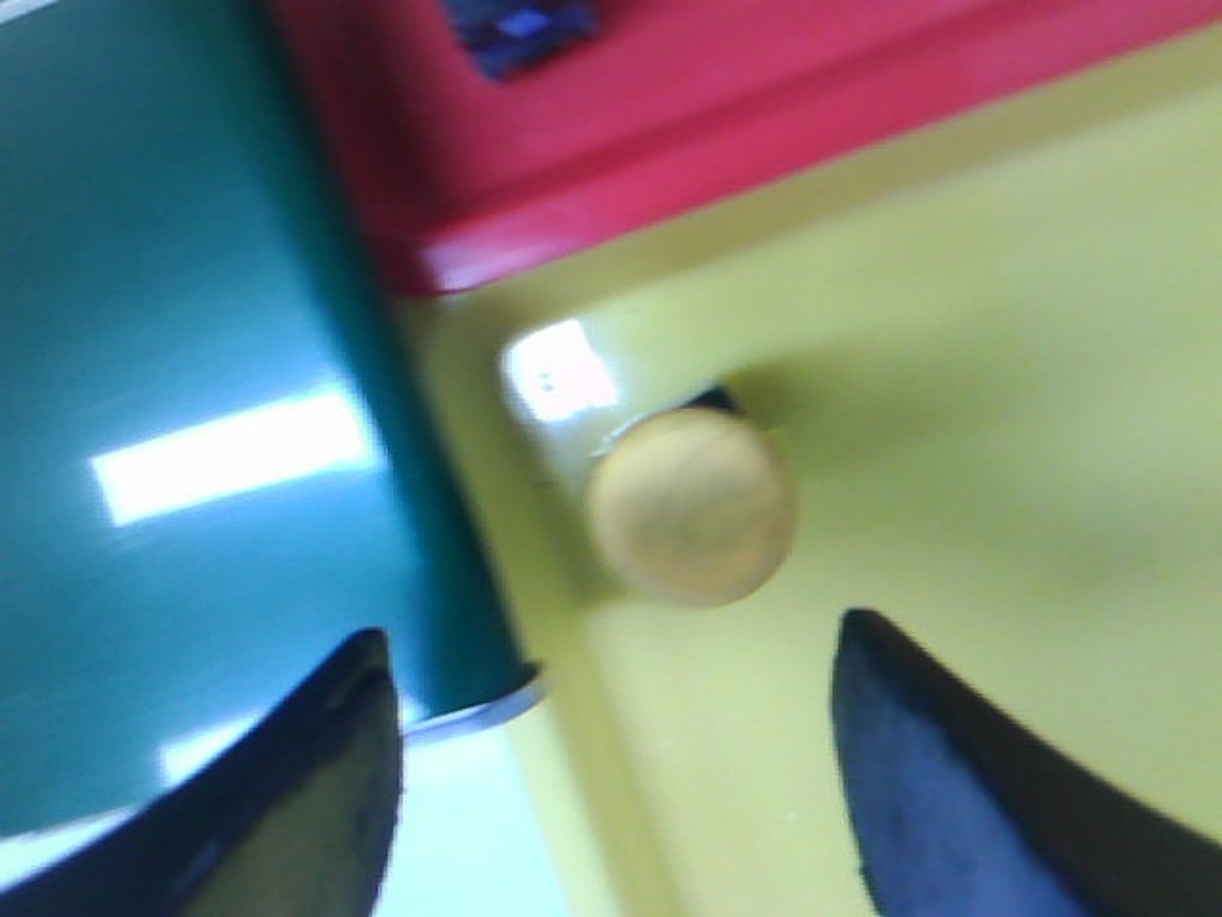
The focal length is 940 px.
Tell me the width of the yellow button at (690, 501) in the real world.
0.038 m
